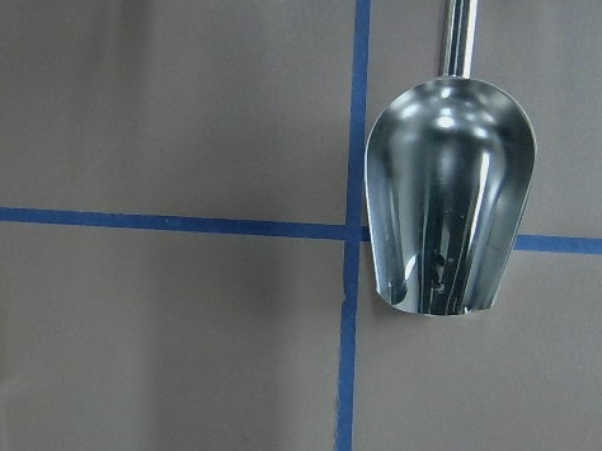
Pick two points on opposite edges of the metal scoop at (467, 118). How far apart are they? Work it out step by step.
Physical size ≈ 8.1 cm
Edges: (390, 104), (532, 131)
Size in pixels = √((532 - 390)² + (131 - 104)²) = 145 px
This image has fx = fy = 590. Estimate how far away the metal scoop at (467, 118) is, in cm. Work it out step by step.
Distance from the camera = focal length × physical size / size in pixels = 590 × 8.1 / 145 = 33.0 cm
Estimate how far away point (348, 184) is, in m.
0.395
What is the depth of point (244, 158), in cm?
40.6
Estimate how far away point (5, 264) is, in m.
0.420
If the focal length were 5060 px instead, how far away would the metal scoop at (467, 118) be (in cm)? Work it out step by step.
Distance from the camera = focal length × physical size / size in pixels = 5060 × 8.1 / 145 = 282.7 cm
